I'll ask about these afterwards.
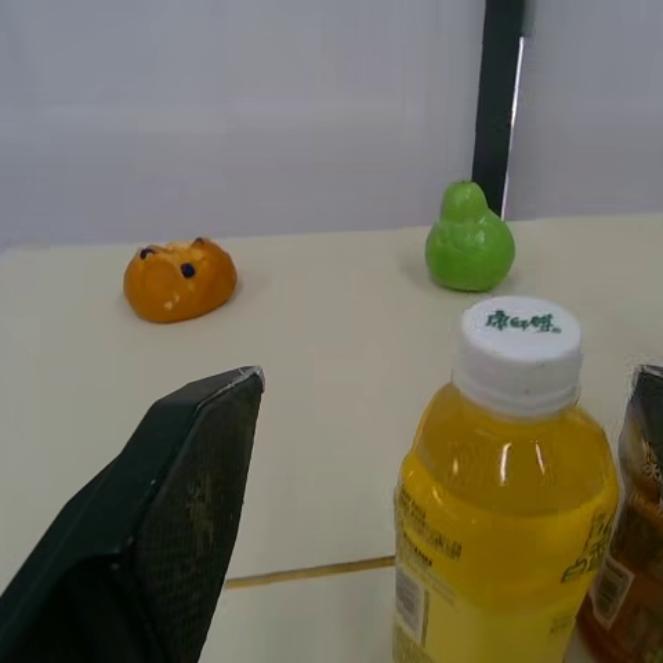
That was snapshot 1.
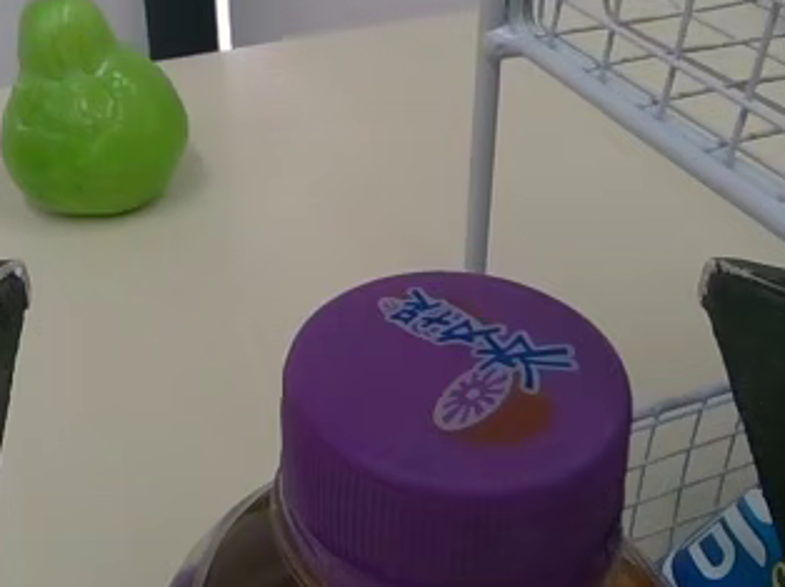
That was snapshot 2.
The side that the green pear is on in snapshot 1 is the right.
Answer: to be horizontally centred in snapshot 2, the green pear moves right.
